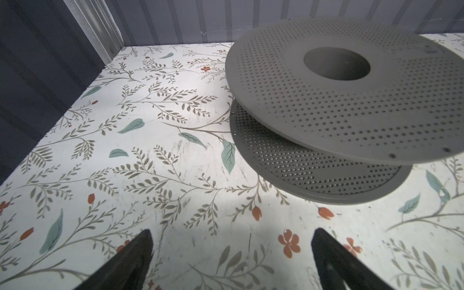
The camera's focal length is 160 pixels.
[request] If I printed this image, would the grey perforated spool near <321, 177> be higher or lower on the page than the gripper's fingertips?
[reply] Higher.
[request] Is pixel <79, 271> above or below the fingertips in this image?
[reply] Below.
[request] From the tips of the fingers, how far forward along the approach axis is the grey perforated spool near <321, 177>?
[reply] 0.061m.
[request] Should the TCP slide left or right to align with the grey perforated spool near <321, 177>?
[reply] Right.
